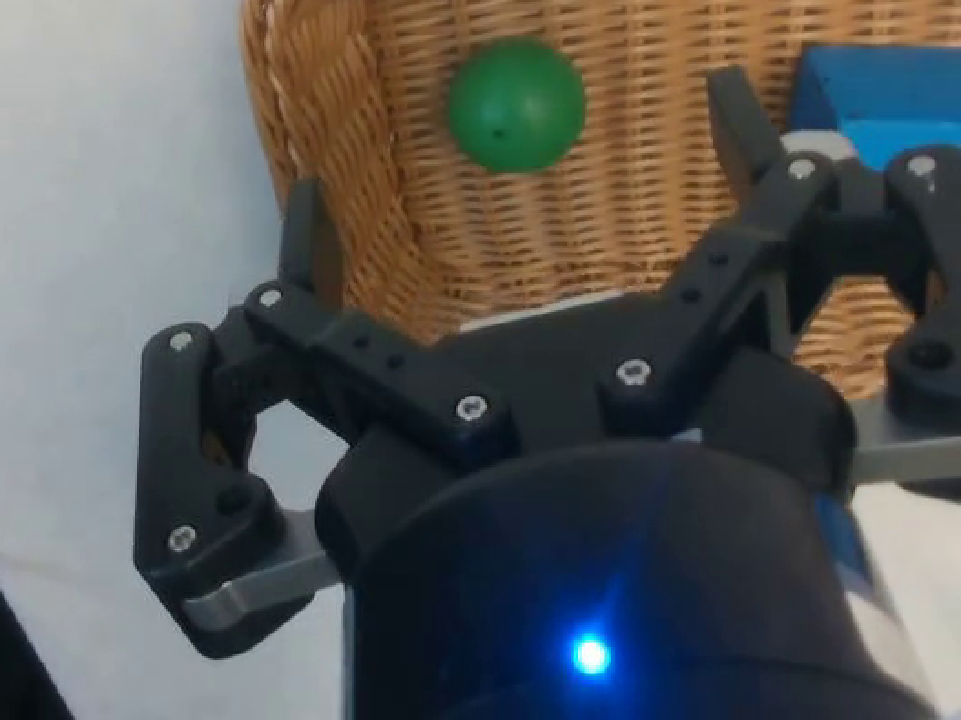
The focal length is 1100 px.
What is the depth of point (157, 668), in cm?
64.4
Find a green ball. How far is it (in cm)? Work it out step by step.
Position in the image: (516, 92)
Edges: (449, 105), (584, 105)
Apparent size = 584 − 449 = 135 px
Physical size ≈ 4.4 cm
Depth = focal length × physical size ÷ apparent size = 1100 × 4.4 ÷ 135 = 35.9 cm
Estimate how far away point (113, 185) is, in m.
0.439
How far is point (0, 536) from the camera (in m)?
0.582
